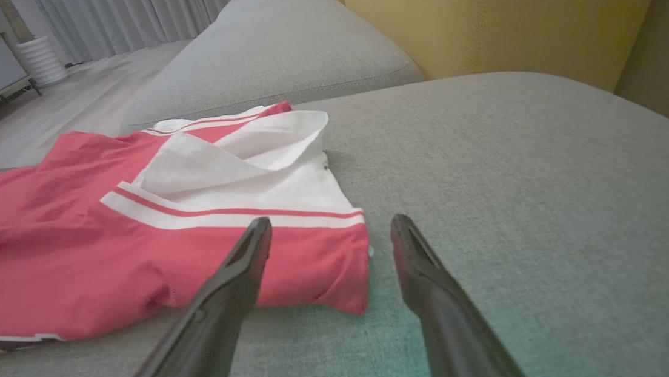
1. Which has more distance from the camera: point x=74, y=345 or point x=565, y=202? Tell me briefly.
Looks like point x=565, y=202.
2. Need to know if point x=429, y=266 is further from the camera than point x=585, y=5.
No
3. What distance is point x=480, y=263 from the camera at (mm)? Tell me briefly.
The depth is 139 millimeters.
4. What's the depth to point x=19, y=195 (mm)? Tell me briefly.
Roughly 218 millimeters.
